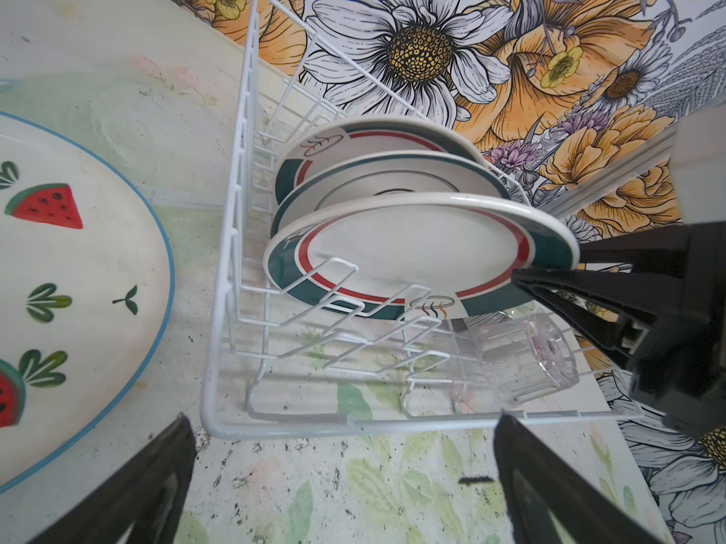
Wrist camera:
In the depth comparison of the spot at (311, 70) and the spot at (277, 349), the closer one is the spot at (277, 349).
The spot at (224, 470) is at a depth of 0.187 meters.
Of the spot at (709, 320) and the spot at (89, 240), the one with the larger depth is the spot at (89, 240).
